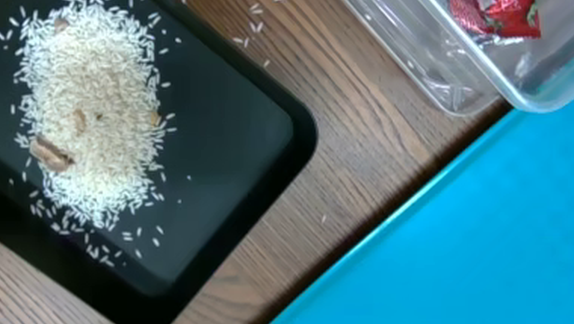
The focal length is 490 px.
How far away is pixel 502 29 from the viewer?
31.1 centimetres

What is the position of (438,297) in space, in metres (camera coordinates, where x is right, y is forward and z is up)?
(0.112, 0.369, -0.101)

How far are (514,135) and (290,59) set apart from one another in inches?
6.51

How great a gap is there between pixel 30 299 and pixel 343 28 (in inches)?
11.53

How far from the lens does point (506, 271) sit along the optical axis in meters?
0.37

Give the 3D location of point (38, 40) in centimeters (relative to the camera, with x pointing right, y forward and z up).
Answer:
(-16.3, 31.2, 8.0)

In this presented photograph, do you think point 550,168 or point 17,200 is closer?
point 17,200

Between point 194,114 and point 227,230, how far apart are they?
0.09m

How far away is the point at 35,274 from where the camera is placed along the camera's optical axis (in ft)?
1.11

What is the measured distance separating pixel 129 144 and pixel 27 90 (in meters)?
0.07

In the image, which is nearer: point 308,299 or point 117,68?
point 117,68

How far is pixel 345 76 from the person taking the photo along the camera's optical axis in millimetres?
340

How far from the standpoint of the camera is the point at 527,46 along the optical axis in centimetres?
33.6

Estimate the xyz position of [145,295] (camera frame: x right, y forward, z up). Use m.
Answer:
(-0.103, 0.348, -0.097)

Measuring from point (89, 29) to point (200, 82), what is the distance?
79 millimetres

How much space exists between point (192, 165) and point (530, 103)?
20.7 cm

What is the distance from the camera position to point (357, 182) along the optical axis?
35.2 cm

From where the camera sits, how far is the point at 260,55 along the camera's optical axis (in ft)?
1.09

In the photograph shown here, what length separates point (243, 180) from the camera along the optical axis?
1.126 feet

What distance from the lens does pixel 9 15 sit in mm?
308

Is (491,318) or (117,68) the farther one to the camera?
(491,318)
